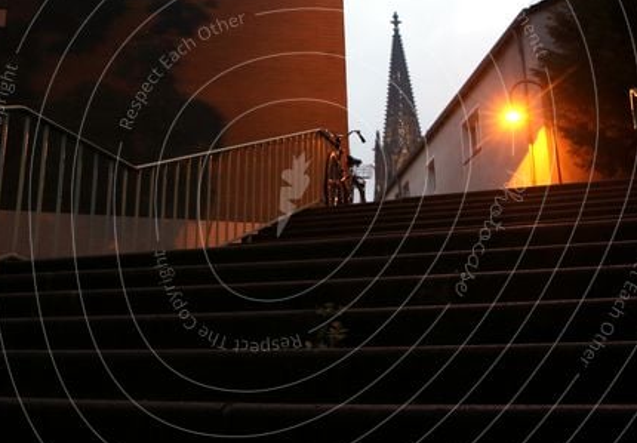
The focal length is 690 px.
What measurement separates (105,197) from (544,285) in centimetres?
572

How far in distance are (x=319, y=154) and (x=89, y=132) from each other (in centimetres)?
274

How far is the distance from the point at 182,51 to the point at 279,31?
1.22m

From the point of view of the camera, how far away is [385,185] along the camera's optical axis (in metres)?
40.5

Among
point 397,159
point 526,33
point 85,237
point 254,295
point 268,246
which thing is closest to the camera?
point 254,295

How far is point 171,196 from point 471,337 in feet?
18.9

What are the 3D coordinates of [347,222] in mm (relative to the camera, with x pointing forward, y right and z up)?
(5745, 236, -14)

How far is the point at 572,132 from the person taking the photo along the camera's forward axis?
31.7 ft

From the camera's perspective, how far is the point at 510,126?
1313 cm

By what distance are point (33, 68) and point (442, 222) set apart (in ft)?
18.4

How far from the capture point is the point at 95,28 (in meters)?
8.25

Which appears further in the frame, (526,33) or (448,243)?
(526,33)

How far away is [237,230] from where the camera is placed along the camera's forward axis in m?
7.80

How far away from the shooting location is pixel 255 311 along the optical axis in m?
2.99

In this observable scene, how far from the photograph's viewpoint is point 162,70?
8245 mm

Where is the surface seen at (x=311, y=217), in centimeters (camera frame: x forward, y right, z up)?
(622, -6, 4)

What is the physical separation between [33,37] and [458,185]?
1167 centimetres

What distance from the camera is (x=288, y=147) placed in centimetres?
824

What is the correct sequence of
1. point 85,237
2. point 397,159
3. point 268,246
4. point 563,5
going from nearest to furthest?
1. point 268,246
2. point 85,237
3. point 563,5
4. point 397,159

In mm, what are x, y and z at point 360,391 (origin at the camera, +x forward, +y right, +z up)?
(2275, 138, -564)

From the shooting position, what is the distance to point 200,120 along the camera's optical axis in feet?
26.9

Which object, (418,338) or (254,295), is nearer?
(418,338)

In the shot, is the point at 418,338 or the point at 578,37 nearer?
the point at 418,338
